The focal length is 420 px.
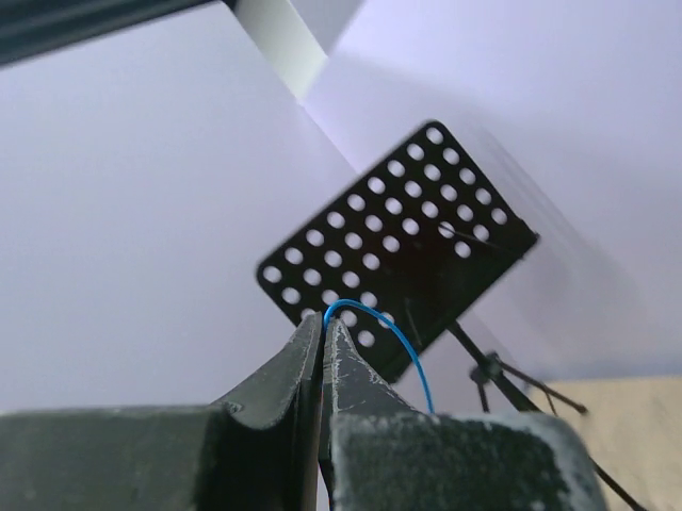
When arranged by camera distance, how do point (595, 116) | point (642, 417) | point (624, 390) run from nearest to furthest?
point (595, 116) < point (642, 417) < point (624, 390)

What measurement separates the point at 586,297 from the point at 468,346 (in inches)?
12.31

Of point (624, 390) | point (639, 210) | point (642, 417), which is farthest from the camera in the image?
point (624, 390)

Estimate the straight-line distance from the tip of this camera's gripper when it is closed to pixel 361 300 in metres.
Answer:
0.51

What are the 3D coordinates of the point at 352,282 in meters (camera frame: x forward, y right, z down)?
(0.650, 0.007, 0.037)

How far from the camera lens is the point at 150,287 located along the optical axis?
687 millimetres

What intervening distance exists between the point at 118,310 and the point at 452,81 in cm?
67.9

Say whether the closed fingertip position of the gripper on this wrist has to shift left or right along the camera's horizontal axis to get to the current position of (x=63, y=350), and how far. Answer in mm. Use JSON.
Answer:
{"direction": "left", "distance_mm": 407}

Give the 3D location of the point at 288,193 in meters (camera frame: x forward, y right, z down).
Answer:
(0.882, -0.126, -0.139)

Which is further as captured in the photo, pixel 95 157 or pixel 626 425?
pixel 626 425

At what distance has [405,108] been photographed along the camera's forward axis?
0.82 m

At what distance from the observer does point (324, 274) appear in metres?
0.64

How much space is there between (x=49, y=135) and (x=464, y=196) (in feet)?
2.23

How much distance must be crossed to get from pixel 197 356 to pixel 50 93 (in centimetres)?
50.0

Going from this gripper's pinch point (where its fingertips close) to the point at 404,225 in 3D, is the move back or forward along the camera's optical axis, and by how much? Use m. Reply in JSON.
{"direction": "forward", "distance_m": 0.517}

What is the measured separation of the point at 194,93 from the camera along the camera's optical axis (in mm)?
825

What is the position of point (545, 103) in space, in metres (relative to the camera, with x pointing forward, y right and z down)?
(0.661, 0.316, -0.249)

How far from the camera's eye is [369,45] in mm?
780

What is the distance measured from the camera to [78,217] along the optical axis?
65.4 centimetres

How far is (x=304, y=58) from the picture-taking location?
261.2 centimetres

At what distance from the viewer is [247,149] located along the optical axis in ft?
2.81

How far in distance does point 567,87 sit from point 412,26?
0.28 metres

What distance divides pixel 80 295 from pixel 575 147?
81.8 centimetres

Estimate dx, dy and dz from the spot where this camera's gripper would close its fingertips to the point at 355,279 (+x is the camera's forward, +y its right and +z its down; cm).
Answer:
(50.3, 2.0, 0.8)

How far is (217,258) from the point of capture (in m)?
0.76

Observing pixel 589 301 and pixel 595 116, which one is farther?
pixel 589 301
